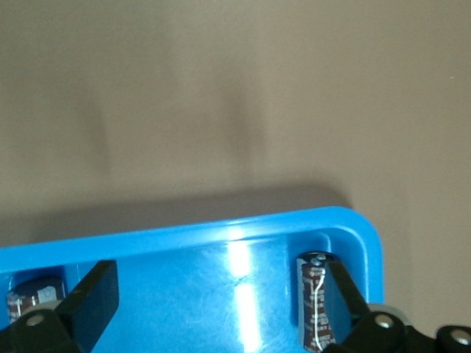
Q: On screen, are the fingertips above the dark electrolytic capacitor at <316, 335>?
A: yes
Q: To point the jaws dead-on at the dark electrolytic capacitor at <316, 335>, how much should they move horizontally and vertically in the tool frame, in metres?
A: 0.058 to the right, 0.067 down
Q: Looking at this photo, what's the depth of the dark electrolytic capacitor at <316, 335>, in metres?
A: 0.230
